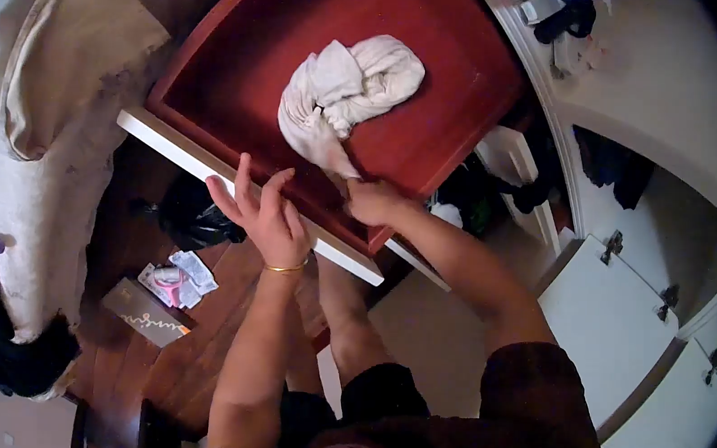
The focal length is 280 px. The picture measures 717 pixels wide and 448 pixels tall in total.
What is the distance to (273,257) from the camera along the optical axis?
1.125ft

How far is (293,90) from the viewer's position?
38.2 cm

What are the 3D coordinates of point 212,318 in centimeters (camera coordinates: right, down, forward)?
(-62.0, 40.4, 101.9)

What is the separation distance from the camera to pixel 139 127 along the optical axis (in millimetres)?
226

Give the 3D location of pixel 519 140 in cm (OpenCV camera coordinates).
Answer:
(27.2, -14.2, 39.5)

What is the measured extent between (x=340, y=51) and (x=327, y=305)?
0.574 m

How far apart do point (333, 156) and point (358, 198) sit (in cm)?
8.7

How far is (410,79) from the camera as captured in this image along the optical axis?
38.7cm

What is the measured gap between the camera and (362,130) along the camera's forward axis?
1.579ft

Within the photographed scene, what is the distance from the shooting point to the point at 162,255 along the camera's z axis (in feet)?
2.575

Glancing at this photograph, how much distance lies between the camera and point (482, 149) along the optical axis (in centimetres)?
55.1

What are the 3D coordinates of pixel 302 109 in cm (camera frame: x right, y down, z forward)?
(-8.4, -18.0, 40.3)

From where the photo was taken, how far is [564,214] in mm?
649

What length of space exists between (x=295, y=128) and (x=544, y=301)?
0.692m

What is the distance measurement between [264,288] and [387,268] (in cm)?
75.4

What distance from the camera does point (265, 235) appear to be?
1.056 ft
